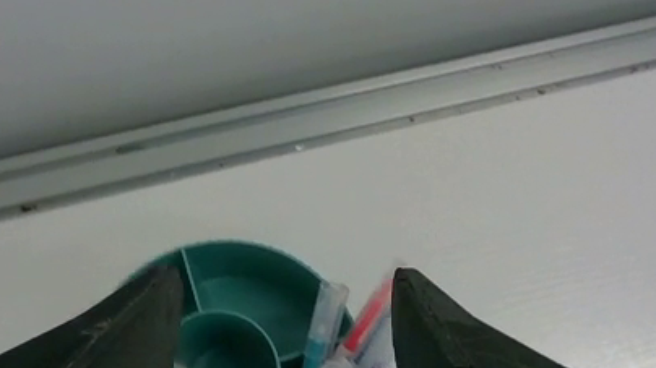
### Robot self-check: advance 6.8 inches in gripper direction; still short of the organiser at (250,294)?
No

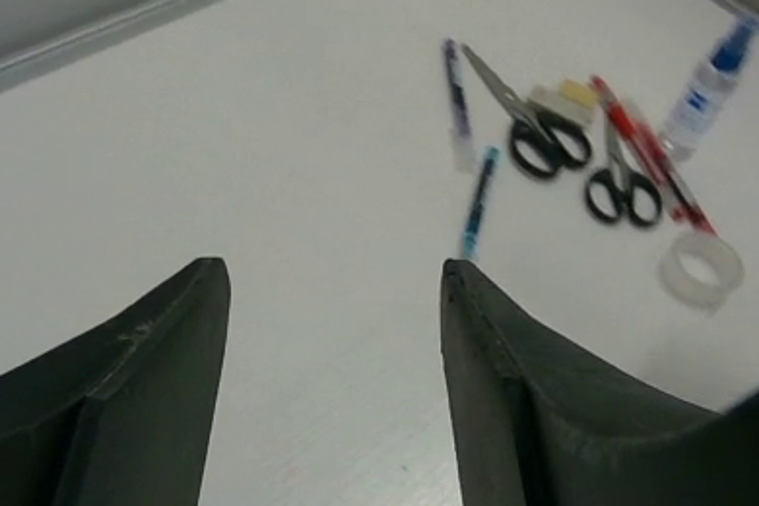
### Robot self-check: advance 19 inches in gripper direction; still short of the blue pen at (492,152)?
No

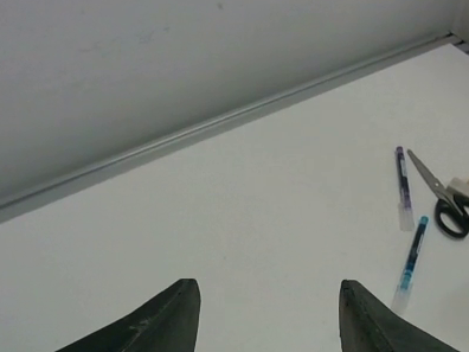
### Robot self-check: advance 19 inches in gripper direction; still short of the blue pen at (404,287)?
No

